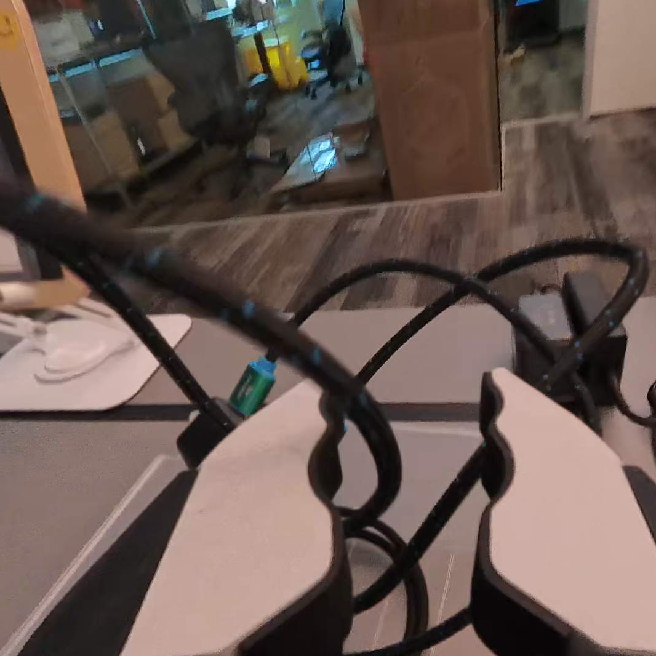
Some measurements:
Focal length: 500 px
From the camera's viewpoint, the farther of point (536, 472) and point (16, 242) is point (16, 242).
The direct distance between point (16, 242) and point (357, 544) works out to 35.3 cm.
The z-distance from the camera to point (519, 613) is 5.9 cm.
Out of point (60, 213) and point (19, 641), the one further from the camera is point (19, 641).
